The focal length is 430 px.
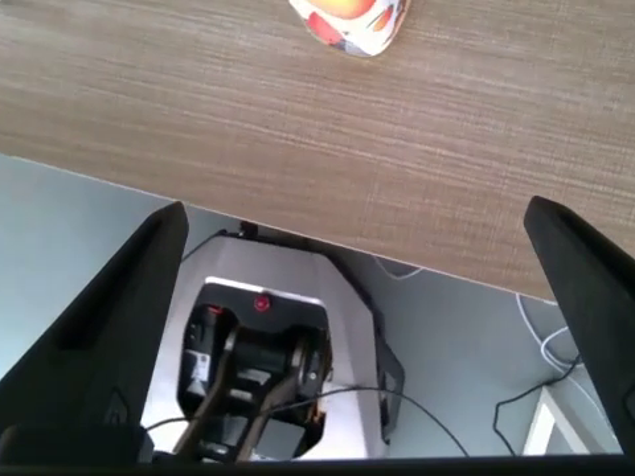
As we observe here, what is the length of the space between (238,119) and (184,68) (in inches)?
2.10

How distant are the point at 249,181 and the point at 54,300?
44.40 inches

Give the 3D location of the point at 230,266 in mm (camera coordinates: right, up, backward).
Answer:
(-186, -61, -934)

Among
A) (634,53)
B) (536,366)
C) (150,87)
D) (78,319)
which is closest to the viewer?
(78,319)

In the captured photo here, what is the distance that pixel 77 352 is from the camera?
0.08 metres

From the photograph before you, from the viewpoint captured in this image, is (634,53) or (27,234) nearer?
(634,53)

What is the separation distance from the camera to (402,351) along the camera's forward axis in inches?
39.77

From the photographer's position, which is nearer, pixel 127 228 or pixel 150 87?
pixel 150 87

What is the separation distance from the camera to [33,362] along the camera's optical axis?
77 mm

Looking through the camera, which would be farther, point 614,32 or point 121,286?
point 614,32

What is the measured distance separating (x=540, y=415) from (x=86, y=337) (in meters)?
1.08

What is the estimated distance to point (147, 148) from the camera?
0.971ft

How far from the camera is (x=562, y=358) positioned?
93.0 centimetres

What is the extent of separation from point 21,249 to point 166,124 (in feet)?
3.73

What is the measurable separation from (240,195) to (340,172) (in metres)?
0.07

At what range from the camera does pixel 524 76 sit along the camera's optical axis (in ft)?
0.80

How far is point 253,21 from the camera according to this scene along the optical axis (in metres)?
0.28

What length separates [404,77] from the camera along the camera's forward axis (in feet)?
0.84

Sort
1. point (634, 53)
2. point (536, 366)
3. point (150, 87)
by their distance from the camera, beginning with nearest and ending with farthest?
point (634, 53) < point (150, 87) < point (536, 366)

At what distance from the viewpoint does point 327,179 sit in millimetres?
269

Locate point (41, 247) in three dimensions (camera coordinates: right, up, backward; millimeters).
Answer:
(-744, -27, -1163)

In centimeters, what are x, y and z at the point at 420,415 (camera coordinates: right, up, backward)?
(24.0, -41.5, -100.5)

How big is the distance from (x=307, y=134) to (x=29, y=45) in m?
0.22
